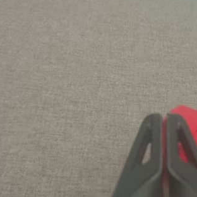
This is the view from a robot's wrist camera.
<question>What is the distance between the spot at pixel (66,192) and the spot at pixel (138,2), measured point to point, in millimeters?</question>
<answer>Around 215 mm.</answer>
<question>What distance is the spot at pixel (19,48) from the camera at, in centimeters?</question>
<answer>Around 24.5 cm.</answer>
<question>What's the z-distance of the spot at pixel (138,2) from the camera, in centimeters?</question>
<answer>Around 31.5 cm.</answer>
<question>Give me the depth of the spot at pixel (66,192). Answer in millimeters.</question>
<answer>Around 166 mm.</answer>
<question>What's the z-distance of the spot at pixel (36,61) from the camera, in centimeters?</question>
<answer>Around 23.5 cm.</answer>
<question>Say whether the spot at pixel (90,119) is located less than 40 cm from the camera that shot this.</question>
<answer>Yes.</answer>
